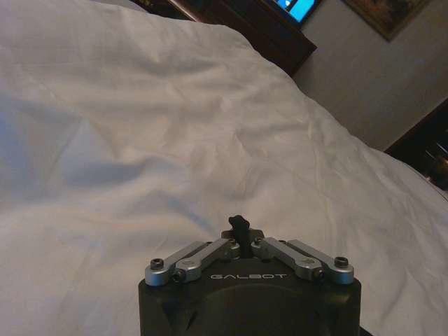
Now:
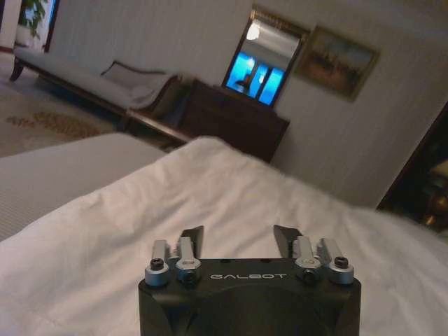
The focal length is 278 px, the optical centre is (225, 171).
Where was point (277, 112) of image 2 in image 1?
[305, 32]
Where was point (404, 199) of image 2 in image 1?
[404, 156]
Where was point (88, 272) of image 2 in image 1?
[93, 74]
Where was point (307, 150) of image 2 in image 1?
[324, 84]
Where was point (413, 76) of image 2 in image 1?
out of view
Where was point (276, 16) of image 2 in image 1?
out of view
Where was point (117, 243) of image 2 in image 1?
[132, 65]
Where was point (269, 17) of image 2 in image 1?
out of view
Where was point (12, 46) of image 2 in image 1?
out of view
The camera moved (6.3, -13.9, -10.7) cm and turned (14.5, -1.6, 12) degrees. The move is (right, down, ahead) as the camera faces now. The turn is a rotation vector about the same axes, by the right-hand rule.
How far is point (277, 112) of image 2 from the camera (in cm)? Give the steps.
Match in image 1: (305, 32)
Lens distortion: small
With the camera's turn undone = (305, 32) rotated by (-14.5, 1.6, -12) degrees = (285, 98)
Parallax in y = 98 - 112 = -14 px
Pixels from centre = 98 - 171 = -73 px
Depth = (focal length * move down - pixels from centre * move ahead) / parallax = (278 * (-13.9) - (-73) * (-10.7)) / (-14) = (-3864.2 - 781.1) / (-14) = -4645.3 / (-14) = 331.8 cm
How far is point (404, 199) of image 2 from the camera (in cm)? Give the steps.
Match in image 1: (404, 156)
Lens distortion: small
With the camera's turn undone = (404, 156) rotated by (-14.5, 1.6, -12) degrees = (416, 188)
Parallax in x = 416 - 404 = 12 px
Pixels from centre = 416 - 225 = 191 px
Depth = (focal length * move right - pixels from centre * move ahead) / parallax = (278 * 6.3 - 191 * (-10.7)) / 12 = (1751.4 - (-2043.7)) / 12 = 3795.1 / 12 = 316.3 cm
